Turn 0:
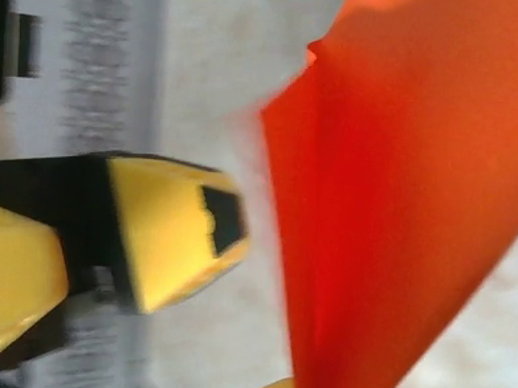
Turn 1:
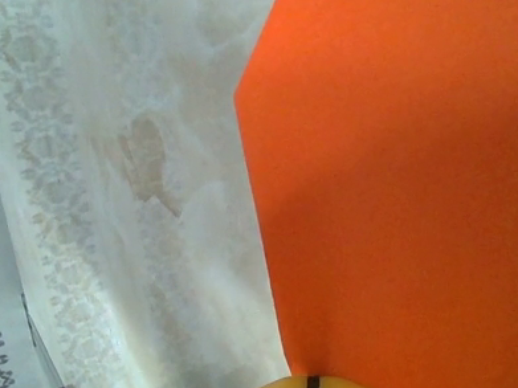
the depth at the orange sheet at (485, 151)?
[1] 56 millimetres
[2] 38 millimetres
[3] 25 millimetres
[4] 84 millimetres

[1]

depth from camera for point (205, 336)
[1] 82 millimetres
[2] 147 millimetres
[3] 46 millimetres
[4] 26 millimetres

[2]

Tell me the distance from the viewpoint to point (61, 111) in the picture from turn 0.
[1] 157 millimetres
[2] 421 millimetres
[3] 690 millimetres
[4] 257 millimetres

[3]

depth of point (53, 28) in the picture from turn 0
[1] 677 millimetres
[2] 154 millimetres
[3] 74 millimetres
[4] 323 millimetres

[1]

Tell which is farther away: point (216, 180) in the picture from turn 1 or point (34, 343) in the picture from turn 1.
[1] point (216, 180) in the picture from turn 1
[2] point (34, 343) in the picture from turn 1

[2]

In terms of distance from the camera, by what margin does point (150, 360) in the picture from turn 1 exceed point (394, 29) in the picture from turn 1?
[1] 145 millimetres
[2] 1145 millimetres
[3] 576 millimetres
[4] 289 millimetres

[1]

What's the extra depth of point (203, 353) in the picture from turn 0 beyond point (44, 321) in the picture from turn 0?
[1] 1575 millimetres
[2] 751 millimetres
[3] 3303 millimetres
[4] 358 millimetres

[4]

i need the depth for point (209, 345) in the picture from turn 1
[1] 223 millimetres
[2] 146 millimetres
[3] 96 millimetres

[2]

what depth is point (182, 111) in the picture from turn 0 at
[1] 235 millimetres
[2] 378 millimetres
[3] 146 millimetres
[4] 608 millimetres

[4]

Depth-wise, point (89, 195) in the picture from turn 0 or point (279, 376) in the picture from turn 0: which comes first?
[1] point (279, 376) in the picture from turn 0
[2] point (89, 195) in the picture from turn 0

[2]

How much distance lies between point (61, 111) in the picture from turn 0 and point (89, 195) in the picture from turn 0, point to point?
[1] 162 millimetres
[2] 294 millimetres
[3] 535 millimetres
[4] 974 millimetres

[3]

